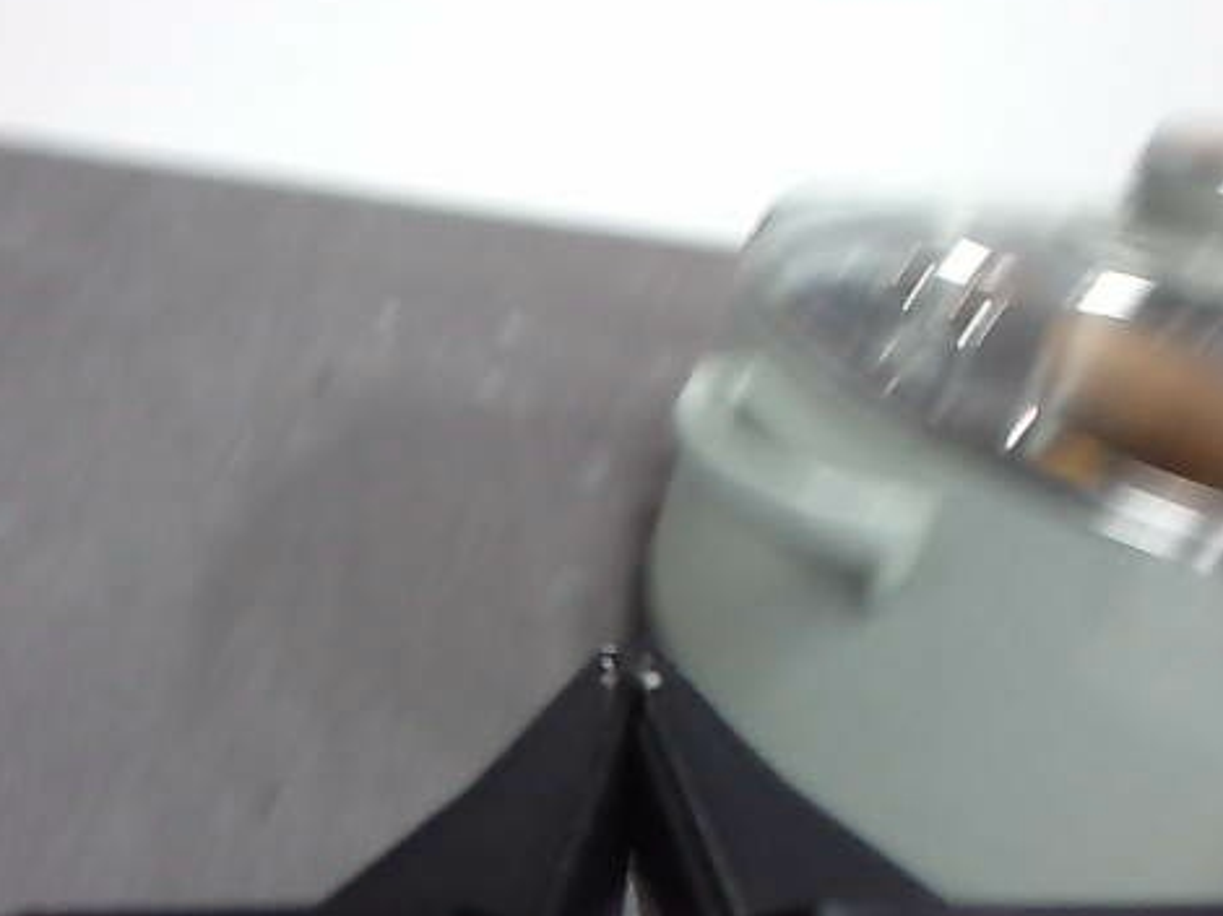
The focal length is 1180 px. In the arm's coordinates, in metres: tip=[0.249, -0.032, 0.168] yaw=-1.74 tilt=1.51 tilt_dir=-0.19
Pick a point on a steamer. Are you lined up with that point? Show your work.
Steamer: at (974, 677)
Going straight down, the gripper lands: below the picture
Offset right in the picture ≈ 0.092 m
Offset up in the picture ≈ 0.112 m
Picture right, in the arm's axes = (cos(yaw), sin(yaw)) = (cos(-1.74), sin(-1.74)) = (-0.168, -0.986)
Picture up, in the arm's axes = (-sin(yaw), cos(yaw)) = (0.986, -0.168)
Move = offset right × picture right + offset up × picture up = 0.092 × (-0.168, -0.986) + 0.112 × (0.986, -0.168) = (0.095, -0.110) m
Goal = tip + move = (0.249, -0.032) + (0.095, -0.110) = (0.344, -0.142) m
Length of the move = √(0.095² + (-0.110)²) = 0.145 m
Lined up (within 0.02 m)? 0.145 ≥ 0.02, so no
